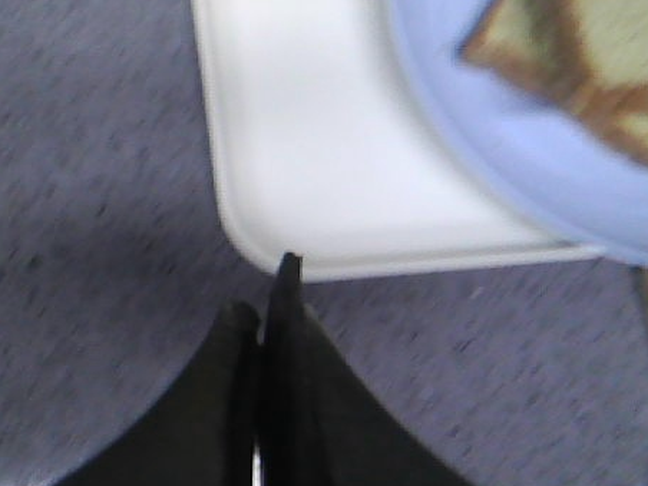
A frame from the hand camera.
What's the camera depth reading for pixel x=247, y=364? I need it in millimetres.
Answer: Approximately 108mm.
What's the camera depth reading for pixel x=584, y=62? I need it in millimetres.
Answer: Approximately 247mm.
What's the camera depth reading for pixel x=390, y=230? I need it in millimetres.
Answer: Approximately 288mm.
